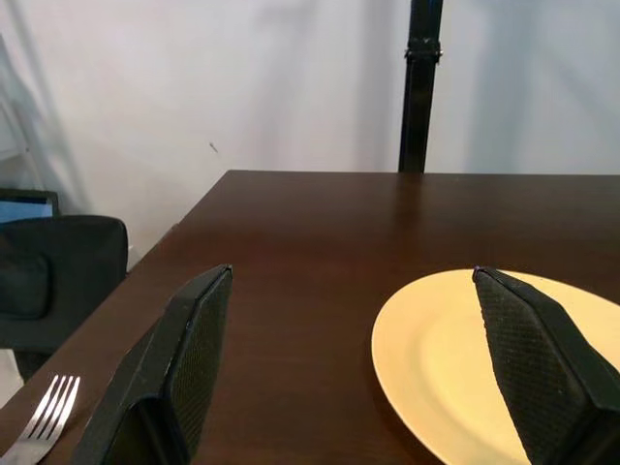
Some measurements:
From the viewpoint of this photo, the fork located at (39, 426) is 22.9 cm away.
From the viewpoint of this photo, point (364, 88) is 95.1 cm away.
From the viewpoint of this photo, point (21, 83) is 105.8 cm away.
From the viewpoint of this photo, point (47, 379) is 26.4 cm away.
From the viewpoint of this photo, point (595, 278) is 34.9 cm away.
